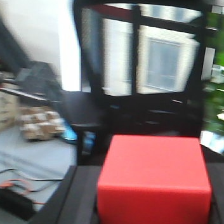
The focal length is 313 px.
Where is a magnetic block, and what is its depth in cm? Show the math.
Location: (154, 196)
Edges: (97, 198), (210, 198)
Apparent size = 210 - 97 = 113 px
Physical size: about 2.9 cm
Depth = focal length * physical size / apparent size = 313 * 2.9 / 113 = 8.0 cm
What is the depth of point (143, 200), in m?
0.081
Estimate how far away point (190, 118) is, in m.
1.255
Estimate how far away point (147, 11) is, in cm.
110.1
